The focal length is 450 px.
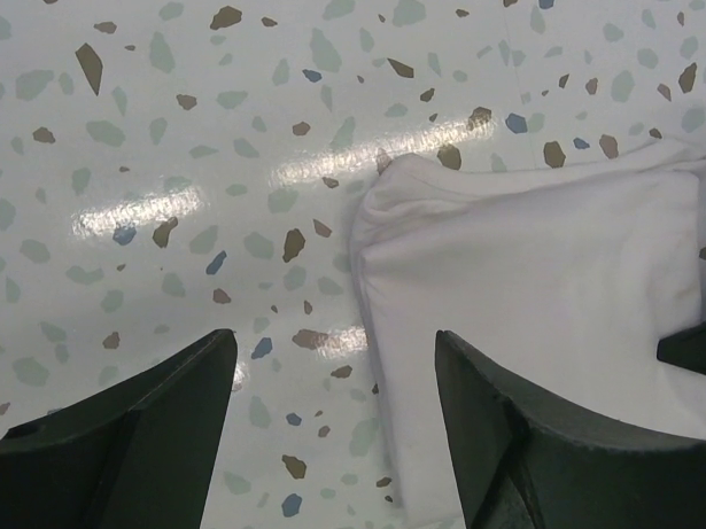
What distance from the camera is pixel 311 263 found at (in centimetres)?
27.0

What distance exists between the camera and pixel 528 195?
286 mm

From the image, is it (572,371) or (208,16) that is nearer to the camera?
(208,16)

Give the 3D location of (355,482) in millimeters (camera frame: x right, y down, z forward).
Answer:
(2, 140, 286)

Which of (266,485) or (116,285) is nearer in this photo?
(116,285)

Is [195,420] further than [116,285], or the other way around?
[116,285]

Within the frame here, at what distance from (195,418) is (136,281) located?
173mm

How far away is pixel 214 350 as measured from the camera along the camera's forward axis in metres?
0.124

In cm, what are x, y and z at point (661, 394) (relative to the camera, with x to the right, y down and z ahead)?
(21.9, 9.2, 31.0)

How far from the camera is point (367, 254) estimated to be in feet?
0.822

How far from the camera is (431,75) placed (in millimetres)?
271

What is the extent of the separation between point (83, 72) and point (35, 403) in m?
0.187

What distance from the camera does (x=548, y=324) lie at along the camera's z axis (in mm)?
276

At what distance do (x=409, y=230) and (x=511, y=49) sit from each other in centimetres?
13.0

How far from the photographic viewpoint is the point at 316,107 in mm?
263

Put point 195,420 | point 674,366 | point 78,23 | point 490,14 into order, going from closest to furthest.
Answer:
1. point 195,420
2. point 78,23
3. point 490,14
4. point 674,366

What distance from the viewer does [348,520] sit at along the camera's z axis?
288mm

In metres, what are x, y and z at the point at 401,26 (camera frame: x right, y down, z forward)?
(0.029, -0.142, 0.266)

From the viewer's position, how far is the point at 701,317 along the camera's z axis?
31.2 cm

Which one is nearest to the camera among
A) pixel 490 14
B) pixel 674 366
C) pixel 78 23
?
pixel 78 23

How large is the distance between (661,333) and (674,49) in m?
0.192

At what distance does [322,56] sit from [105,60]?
0.392 feet

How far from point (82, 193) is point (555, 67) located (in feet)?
0.967
